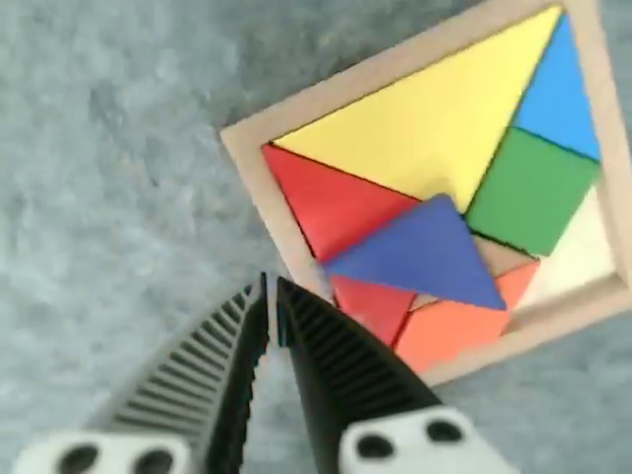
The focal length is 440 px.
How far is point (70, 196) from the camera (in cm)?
15.8
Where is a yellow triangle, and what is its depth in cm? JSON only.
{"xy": [422, 137], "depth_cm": 14.9}
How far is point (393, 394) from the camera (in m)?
0.09
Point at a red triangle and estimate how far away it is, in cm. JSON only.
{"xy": [339, 207], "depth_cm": 15.5}
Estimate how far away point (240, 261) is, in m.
0.17
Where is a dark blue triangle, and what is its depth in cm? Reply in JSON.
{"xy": [425, 252], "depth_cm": 15.6}
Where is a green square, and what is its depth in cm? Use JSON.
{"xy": [536, 183], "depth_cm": 15.4}
